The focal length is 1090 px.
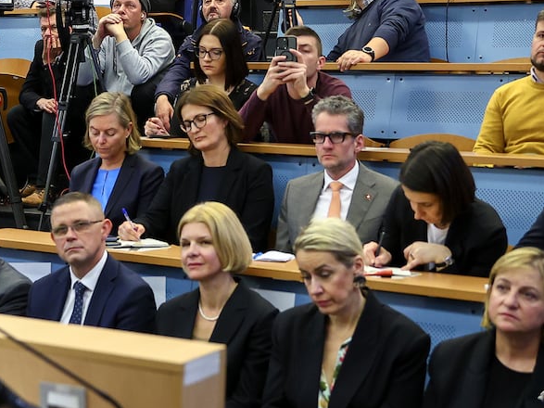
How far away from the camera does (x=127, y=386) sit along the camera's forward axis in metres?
1.38

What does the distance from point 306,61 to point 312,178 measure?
0.66 m

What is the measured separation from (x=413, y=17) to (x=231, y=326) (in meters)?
2.20

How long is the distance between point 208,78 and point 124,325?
1649mm

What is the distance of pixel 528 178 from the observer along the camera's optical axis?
3451 millimetres

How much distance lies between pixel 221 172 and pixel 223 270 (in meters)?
0.91

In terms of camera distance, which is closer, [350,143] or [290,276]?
[290,276]

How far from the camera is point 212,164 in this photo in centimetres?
377

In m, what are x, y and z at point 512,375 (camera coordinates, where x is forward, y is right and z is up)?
(2.45, 0.51, -0.37)

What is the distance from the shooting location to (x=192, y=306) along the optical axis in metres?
2.89

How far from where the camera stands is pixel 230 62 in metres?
4.23

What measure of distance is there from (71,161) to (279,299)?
2.04 m

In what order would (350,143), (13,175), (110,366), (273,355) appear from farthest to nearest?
(13,175) → (350,143) → (273,355) → (110,366)

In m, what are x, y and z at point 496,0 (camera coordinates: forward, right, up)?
(4.71, 0.93, 0.86)

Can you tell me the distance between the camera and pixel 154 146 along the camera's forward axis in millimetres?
4093

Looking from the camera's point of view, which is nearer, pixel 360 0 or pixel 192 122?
pixel 192 122

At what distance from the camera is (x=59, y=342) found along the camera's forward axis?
1426 mm

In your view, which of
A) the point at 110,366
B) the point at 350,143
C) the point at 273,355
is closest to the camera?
the point at 110,366

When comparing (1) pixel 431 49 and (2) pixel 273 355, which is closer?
(2) pixel 273 355

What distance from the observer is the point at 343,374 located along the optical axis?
2550mm

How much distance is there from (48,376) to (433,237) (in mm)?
1918

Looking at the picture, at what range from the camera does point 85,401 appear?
1.40 meters

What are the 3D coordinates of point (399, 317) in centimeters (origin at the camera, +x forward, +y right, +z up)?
(258, 29, -26)
